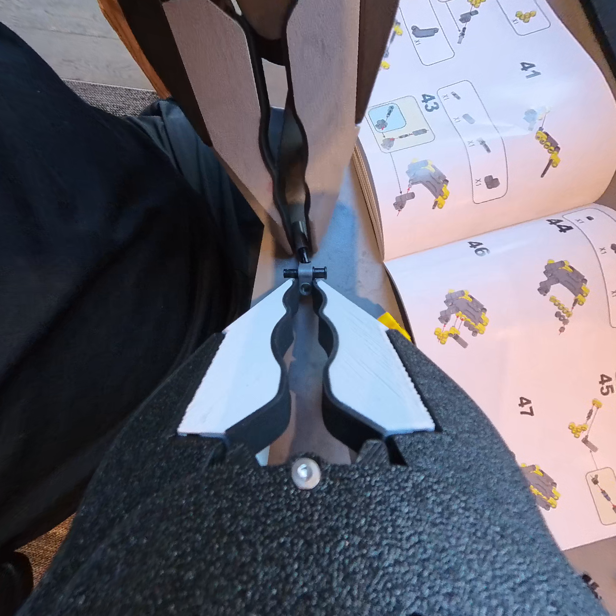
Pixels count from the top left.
- In this picture, how far from the camera is the black pin at column 301, row 237 (cm)?
- 14.3 cm
- Need depth of the connector at column 305, row 278 from the camera. I need it in cm.
- 14.0 cm
- Hey, which is nearer the camera, the surface at column 243, row 396 or the surface at column 58, row 592?
- The surface at column 58, row 592
- Distance between the surface at column 58, row 592 and the connector at column 305, row 278 please
I need it in cm.
- 12.2 cm
- the depth at the surface at column 162, row 30 (cm)?
- 8.7 cm
- What's the camera's distance to the surface at column 571, row 540 (cm)?
- 14.3 cm
- How much is the distance from the surface at column 243, row 396 to the black pin at column 301, row 237 (cm)?
- 9.7 cm
